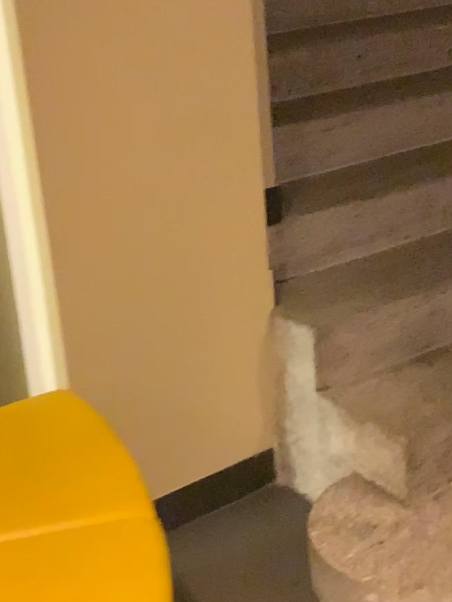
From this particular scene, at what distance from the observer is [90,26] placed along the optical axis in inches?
83.5

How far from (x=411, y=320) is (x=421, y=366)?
13 cm

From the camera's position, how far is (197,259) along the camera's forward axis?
7.95ft

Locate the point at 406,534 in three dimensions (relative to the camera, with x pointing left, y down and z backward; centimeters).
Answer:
(-37, 48, -223)

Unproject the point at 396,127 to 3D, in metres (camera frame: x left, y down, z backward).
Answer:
(-0.51, -0.52, -3.20)

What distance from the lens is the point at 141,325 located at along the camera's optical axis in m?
2.38

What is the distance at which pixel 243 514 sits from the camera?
2.62 m

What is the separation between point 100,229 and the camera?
227 centimetres

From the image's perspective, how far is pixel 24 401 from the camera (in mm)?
2119

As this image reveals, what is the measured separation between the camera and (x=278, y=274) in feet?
8.78

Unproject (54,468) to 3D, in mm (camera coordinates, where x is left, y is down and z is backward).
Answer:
(287, 280, -1847)

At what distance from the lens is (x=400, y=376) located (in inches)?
98.6

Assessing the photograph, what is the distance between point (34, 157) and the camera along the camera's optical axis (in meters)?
2.14
